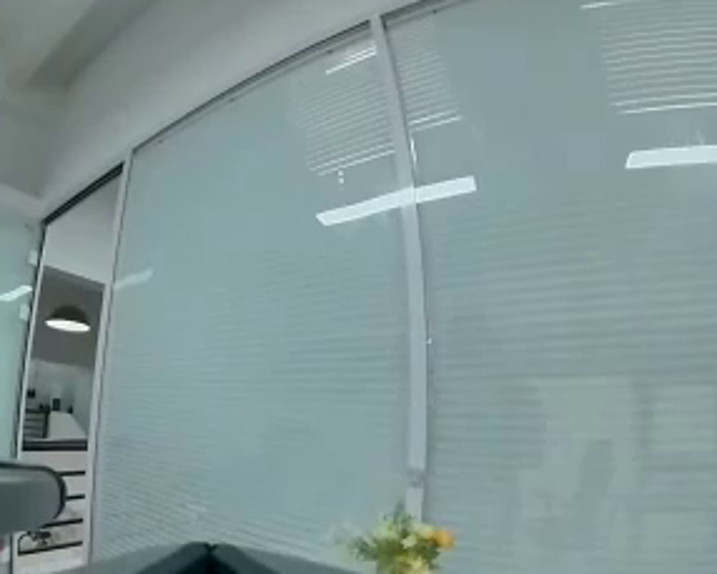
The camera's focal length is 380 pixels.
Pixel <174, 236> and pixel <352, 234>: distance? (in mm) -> The Euclidean distance from pixel <174, 236> to pixel <352, 234> measures 649mm.
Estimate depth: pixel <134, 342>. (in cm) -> Pixel <134, 342> is at a depth of 111.1cm.
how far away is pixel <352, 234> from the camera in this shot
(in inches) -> The distance between the lens and pixel <352, 234> is 37.1in.
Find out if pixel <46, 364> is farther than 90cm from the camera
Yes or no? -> Yes
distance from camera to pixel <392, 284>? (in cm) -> Measured from the camera, pixel <392, 284> is 86.4cm away.
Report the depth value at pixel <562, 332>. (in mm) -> In this image, the depth of pixel <562, 332> is roughly 715mm.
